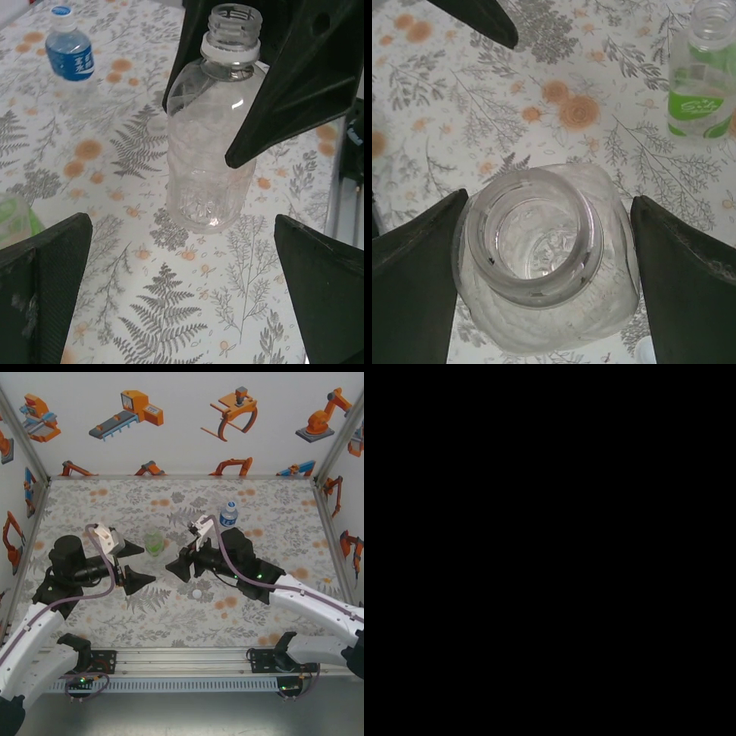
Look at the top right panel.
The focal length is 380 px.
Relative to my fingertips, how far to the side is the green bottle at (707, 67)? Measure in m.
Right: 0.113 meters
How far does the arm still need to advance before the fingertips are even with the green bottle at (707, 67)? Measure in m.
Approximately 0.148 meters
